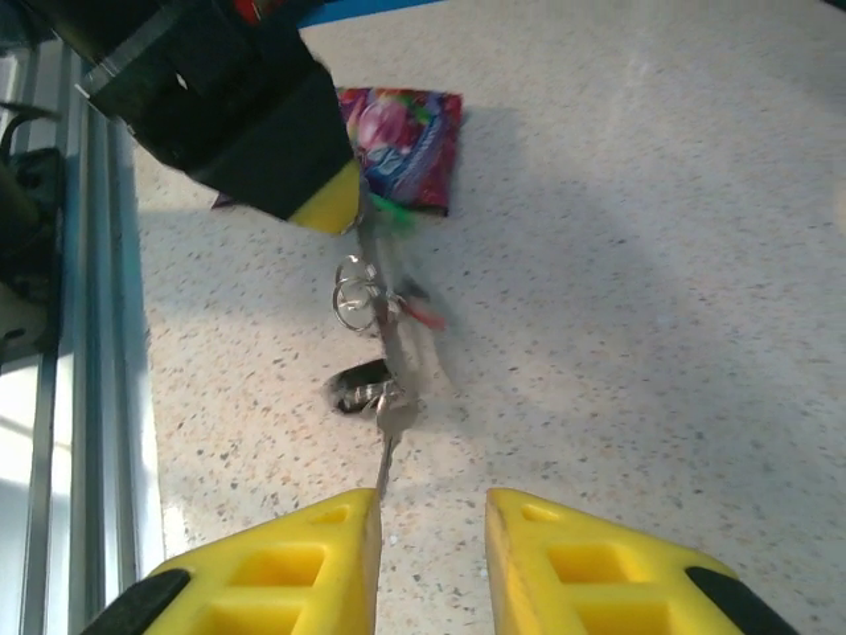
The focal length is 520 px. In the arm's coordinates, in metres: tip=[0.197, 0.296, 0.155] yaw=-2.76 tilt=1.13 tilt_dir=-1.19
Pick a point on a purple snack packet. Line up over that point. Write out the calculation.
Purple snack packet: at (403, 132)
Where the gripper would land: below the picture
Error right in the picture: about -0.018 m
Error up in the picture: about 0.306 m
Picture right, in the arm's axes = (cos(yaw), sin(yaw)) = (cos(-2.76), sin(-2.76)) = (-0.928, -0.372)
Picture up, in the arm's axes = (-sin(yaw), cos(yaw)) = (0.372, -0.928)
Move = error right * picture right + error up * picture up = -0.018 * (-0.928, -0.372) + 0.306 * (0.372, -0.928) = (0.131, -0.277) m
New position = tip + move = (0.197, 0.296) + (0.131, -0.277) = (0.328, 0.019) m
Distance to move = sqrt(0.131^2 + (-0.277)^2) = 0.306 m
Lined up before the move (within 0.02 m)? 0.306 >= 0.02, so no
